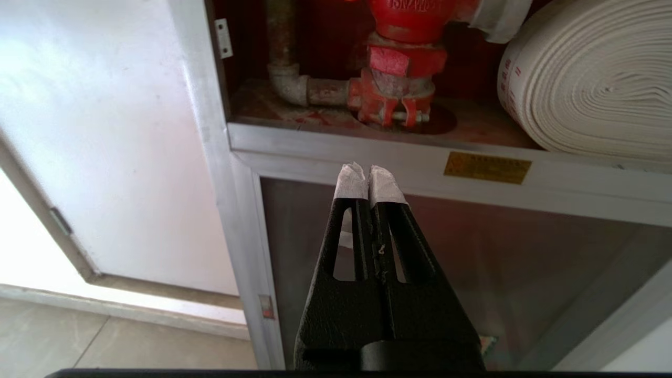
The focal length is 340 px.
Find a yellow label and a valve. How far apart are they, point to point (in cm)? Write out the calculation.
Yellow label: at (486, 167), depth ≈ 39.9 cm
Valve: at (404, 52), depth ≈ 37.4 cm
Difference across the image ≈ 16.0 cm
Depth difference = 39.9 − 37.4 = 2.5 cm
Straight-line distance = √(difference across the image² + depth difference²) = √(16.0² + 2.5²) = 16.2 cm
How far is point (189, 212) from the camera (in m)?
0.865
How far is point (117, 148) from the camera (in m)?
0.762
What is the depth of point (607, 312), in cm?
53.3
